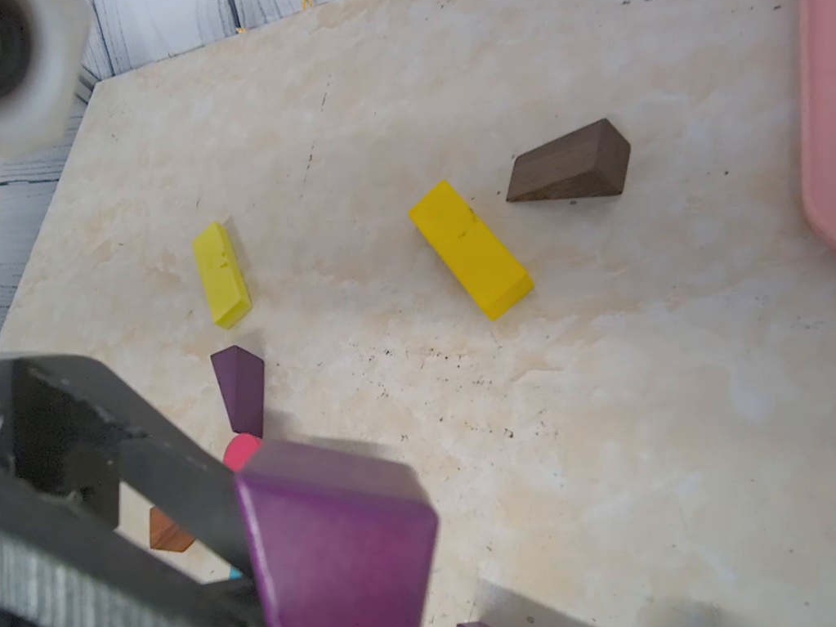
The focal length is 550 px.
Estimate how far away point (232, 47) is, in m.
0.541
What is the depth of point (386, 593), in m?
0.062
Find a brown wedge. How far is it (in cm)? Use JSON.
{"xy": [570, 163], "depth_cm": 29.4}
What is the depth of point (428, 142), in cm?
37.5
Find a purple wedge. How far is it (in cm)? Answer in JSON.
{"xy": [239, 376], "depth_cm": 36.4}
